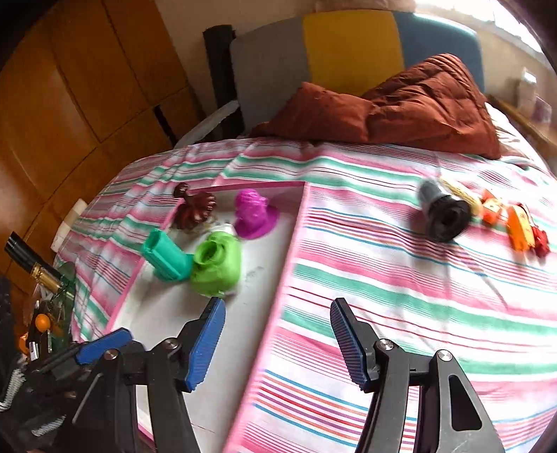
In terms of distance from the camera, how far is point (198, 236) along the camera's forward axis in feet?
0.902

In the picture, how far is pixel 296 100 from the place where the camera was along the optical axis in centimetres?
32.6

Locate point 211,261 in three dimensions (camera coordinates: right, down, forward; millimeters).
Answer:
(-59, 30, 182)

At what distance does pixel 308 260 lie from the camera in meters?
0.209

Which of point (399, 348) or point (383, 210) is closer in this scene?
point (399, 348)

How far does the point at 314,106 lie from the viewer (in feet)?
1.049

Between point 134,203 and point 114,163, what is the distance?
663mm

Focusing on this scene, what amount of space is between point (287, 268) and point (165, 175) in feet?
1.435

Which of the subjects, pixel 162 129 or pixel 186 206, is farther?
pixel 162 129

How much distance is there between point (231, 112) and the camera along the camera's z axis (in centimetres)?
90.1

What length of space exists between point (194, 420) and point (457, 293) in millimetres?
268

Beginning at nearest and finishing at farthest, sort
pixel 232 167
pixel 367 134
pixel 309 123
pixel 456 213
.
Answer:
1. pixel 456 213
2. pixel 367 134
3. pixel 309 123
4. pixel 232 167

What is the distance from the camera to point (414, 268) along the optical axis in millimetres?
178

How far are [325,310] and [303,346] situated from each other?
36mm

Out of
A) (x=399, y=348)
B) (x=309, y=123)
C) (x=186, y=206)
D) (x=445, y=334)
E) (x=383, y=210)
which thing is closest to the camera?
(x=399, y=348)

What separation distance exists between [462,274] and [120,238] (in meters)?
0.537

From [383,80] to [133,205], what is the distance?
91.7 centimetres

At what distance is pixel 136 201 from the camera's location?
17.31 inches

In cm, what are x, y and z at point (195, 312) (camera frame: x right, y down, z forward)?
(-8.5, 8.6, 19.7)

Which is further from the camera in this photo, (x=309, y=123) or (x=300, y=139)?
(x=300, y=139)

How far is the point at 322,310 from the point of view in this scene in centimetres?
17.2

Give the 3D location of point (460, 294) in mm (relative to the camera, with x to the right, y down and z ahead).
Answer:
(174, 60, 144)

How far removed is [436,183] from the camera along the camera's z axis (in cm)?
19.1
